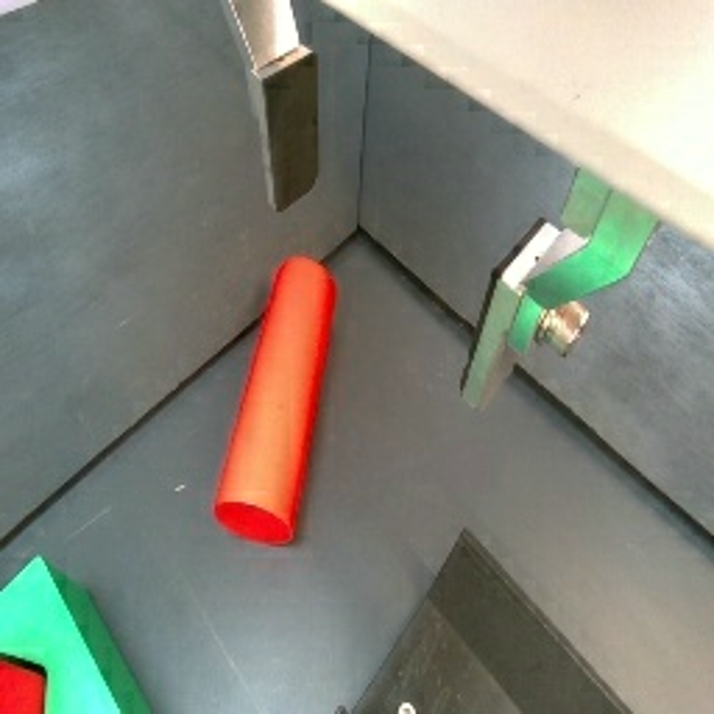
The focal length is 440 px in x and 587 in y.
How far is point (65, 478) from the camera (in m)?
0.295
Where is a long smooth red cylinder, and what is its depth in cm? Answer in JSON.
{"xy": [260, 483], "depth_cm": 25.2}
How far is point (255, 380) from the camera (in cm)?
28.6
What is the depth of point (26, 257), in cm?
27.8
